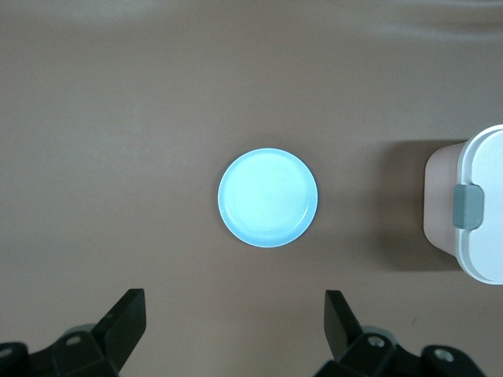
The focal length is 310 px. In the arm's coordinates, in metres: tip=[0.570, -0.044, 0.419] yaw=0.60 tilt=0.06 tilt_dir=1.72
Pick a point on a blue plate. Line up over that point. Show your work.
Blue plate: at (268, 192)
Where the gripper would land: (243, 216)
Gap right in the picture: about 0.048 m
Gap up in the picture: about 0.045 m
Picture right, in the arm's axes = (cos(yaw), sin(yaw)) = (cos(0.60), sin(0.60)) = (0.825, 0.565)
Picture up, in the arm's axes = (-sin(yaw), cos(yaw)) = (-0.565, 0.825)
Move = gap right * picture right + gap up * picture up = 0.048 * (0.825, 0.565) + 0.045 * (-0.565, 0.825) = (0.014, 0.064) m
Target = tip + move = (0.570, -0.044) + (0.014, 0.064) = (0.584, 0.020) m
Length of the move = sqrt(0.014^2 + 0.064^2) = 0.066 m
Lined up already (within 0.02 m)? 0.066 >= 0.02, so no
